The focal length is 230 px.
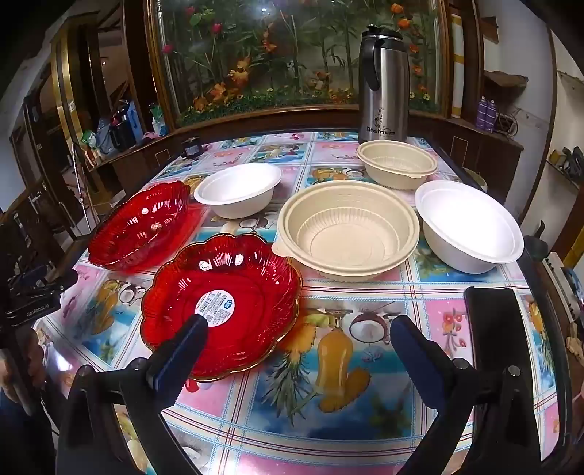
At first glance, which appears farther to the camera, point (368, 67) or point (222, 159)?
point (222, 159)

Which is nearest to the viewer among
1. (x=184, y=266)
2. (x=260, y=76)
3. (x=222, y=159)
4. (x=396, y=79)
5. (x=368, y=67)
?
(x=184, y=266)

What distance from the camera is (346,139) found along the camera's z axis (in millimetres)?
541

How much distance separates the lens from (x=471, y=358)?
140 millimetres

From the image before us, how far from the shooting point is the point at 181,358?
0.245 ft

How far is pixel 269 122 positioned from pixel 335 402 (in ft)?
4.476

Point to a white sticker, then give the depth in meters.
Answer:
(222, 305), 0.211 meters

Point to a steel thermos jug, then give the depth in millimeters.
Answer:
(383,84), 356 millimeters

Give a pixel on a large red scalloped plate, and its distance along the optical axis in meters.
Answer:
(140,226), 0.336 meters

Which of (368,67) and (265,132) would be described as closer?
(368,67)

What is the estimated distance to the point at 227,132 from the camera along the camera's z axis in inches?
48.23

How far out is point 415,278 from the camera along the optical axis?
0.698ft

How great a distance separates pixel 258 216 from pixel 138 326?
0.218 meters

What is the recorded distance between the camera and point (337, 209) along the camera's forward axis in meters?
0.281

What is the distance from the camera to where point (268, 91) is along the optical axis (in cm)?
111.4

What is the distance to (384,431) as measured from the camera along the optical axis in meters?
0.116

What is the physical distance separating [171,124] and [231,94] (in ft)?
1.587

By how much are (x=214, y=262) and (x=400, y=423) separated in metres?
0.244

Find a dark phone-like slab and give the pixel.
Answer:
(492, 321)

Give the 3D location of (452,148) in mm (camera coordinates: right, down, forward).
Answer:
(966, -641, 1051)

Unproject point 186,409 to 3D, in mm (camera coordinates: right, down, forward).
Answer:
(-93, 131, 135)
